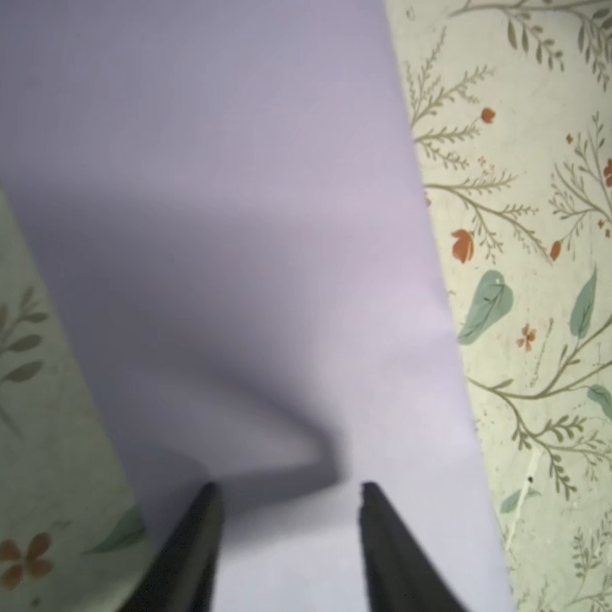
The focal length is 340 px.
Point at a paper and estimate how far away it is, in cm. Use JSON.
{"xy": [198, 134], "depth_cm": 9.2}
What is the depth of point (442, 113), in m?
0.123
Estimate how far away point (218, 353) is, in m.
0.097
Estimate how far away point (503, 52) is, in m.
0.131
